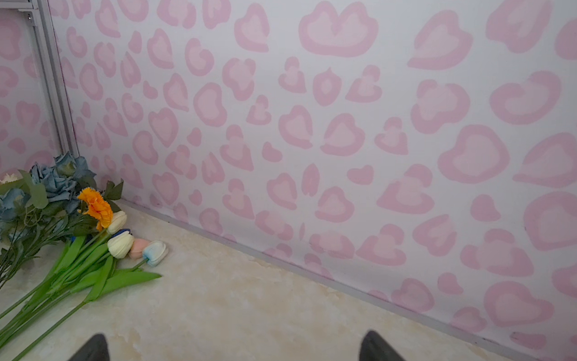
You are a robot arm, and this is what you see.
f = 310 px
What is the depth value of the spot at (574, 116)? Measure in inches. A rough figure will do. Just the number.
15
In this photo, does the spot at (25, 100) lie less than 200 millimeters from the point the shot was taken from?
nope
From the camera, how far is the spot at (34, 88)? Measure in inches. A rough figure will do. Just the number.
23
